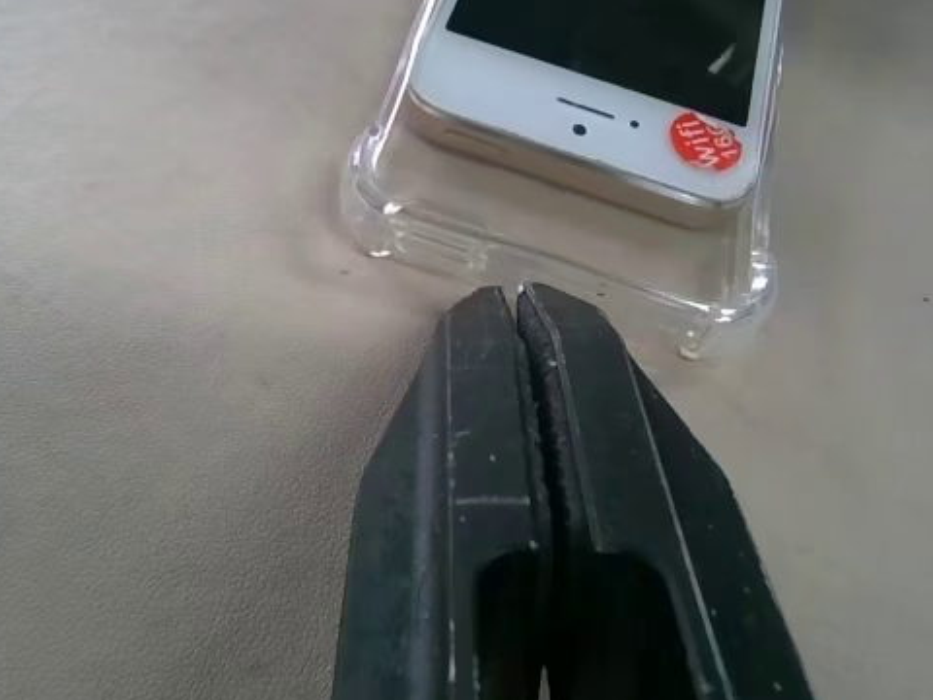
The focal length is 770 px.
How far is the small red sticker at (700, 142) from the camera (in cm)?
11.4
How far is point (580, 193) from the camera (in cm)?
11.5
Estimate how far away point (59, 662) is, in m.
0.08
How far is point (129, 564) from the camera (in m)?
0.09
